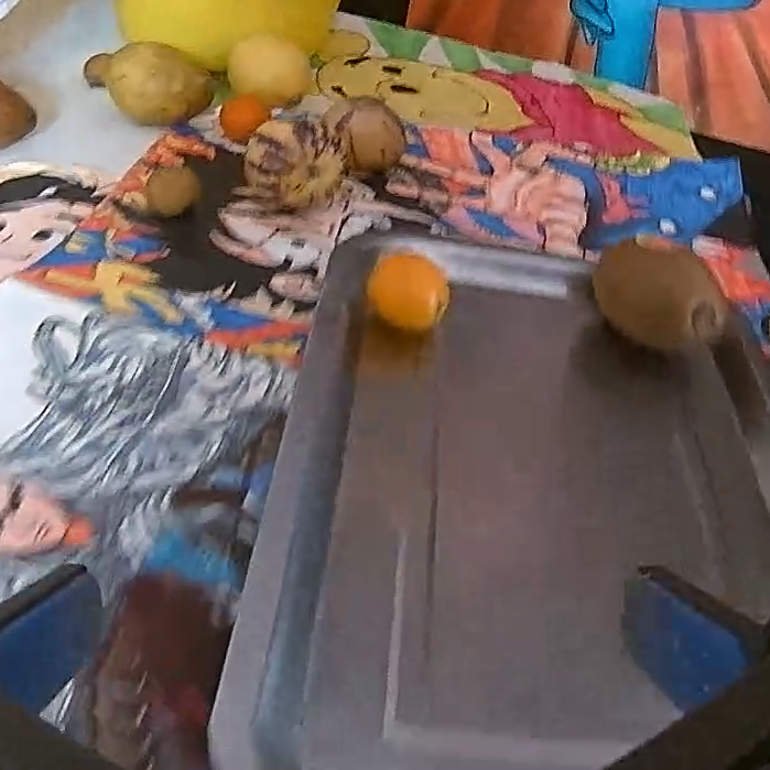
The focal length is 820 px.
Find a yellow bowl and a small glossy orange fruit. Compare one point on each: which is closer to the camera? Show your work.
Yellow bowl: at (223, 2), depth ~ 51.2 cm
Small glossy orange fruit: at (408, 291), depth ~ 33.9 cm
Depths: 33.9 < 51.2
Closer: small glossy orange fruit
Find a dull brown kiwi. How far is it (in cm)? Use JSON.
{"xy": [661, 294], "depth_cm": 33.3}
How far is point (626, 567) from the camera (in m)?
0.259
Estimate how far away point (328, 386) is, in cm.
30.0
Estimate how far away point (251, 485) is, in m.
0.263
